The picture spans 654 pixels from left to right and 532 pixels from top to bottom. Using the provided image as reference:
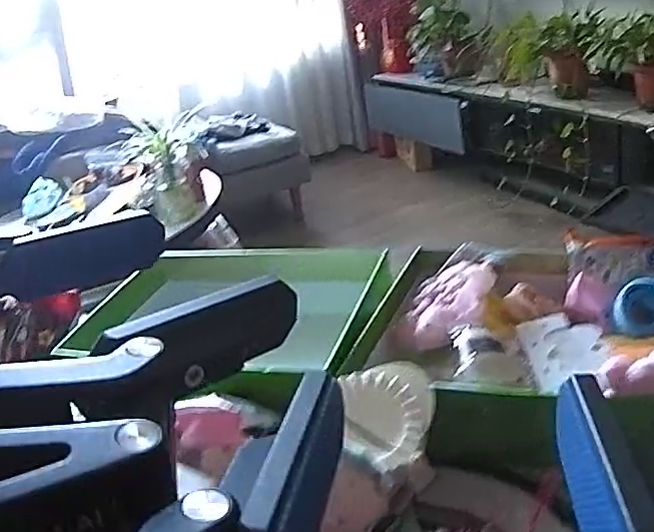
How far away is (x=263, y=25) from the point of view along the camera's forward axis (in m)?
2.699

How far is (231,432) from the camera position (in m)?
0.359

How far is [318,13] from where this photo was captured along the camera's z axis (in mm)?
2743

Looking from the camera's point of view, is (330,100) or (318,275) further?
(330,100)

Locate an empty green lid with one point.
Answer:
(330, 313)

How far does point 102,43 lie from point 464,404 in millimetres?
2597

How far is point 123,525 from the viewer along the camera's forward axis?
0.084 meters

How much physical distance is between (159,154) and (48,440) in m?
1.247

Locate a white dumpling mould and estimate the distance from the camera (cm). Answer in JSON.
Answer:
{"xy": [391, 404], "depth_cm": 38.4}

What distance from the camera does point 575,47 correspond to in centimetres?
166.0

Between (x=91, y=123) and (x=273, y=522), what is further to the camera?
(x=91, y=123)

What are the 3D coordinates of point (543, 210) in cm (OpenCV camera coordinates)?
(73.6, -18.8, 200.5)

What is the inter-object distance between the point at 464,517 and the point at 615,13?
179.8 cm

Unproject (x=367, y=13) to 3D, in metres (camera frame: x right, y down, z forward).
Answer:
(0.145, -1.099, 2.532)

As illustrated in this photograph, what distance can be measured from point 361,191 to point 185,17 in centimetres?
113.7

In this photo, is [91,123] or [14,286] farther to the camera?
[91,123]

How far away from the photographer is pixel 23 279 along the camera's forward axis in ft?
0.541

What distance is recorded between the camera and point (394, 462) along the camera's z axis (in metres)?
0.352

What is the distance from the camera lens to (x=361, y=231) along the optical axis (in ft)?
7.084
